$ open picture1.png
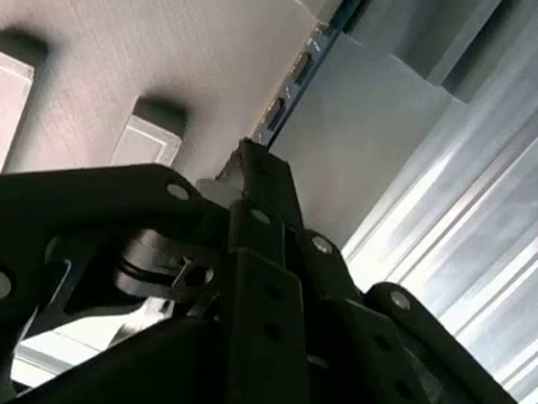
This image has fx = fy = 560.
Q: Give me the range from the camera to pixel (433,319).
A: 0.126 metres
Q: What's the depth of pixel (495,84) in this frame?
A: 0.191 metres
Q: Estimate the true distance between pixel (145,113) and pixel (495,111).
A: 0.117 metres
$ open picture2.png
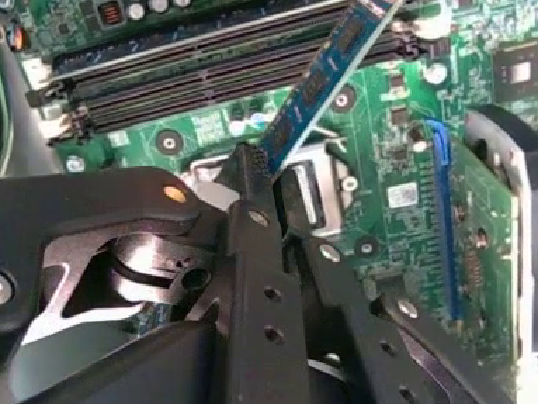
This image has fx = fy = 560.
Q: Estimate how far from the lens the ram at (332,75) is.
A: 0.158 metres
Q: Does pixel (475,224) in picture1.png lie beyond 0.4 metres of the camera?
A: no
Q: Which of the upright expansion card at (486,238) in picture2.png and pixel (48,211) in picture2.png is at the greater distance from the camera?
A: the upright expansion card at (486,238) in picture2.png
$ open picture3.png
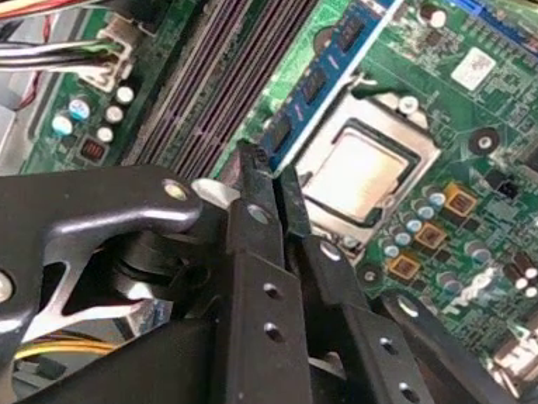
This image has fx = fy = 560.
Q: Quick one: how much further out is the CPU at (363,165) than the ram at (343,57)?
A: 0.069 metres
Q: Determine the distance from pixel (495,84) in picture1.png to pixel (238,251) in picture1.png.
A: 0.128 metres
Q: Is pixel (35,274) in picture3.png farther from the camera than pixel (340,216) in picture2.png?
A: no
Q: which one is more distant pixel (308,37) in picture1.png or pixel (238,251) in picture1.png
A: pixel (308,37) in picture1.png
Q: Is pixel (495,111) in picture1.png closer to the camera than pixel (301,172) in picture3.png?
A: yes
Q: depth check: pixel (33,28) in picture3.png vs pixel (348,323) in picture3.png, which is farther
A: pixel (33,28) in picture3.png
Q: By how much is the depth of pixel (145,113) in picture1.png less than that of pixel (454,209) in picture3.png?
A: 0.067 metres
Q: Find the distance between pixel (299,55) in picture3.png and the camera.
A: 0.210 metres
